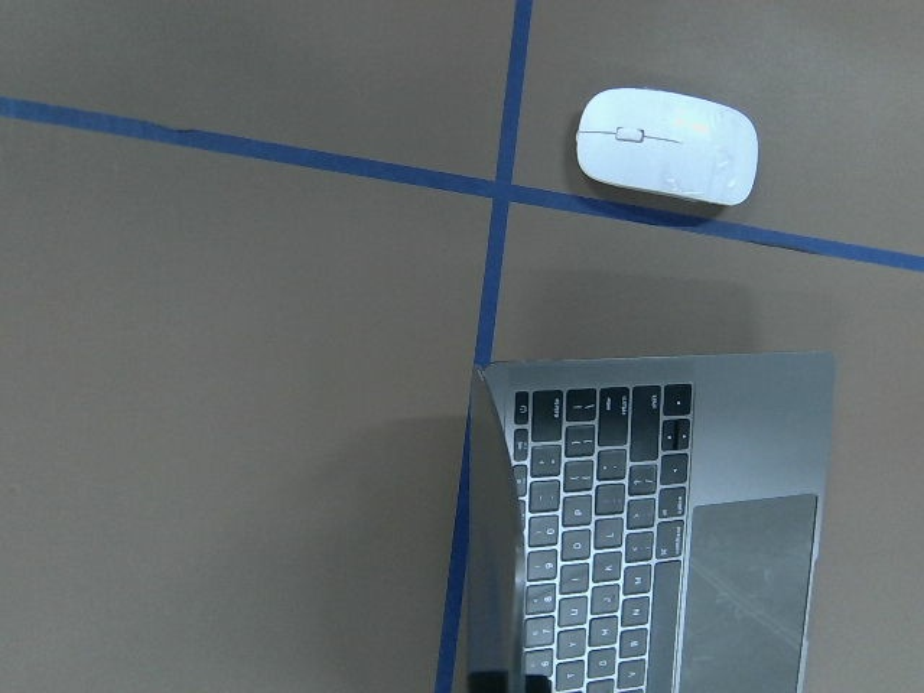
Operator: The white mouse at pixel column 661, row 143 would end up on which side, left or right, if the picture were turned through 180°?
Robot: Left
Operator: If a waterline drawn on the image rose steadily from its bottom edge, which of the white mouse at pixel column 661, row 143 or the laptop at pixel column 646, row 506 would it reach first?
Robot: The laptop
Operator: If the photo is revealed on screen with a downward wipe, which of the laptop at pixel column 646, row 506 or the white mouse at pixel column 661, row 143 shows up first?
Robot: The white mouse
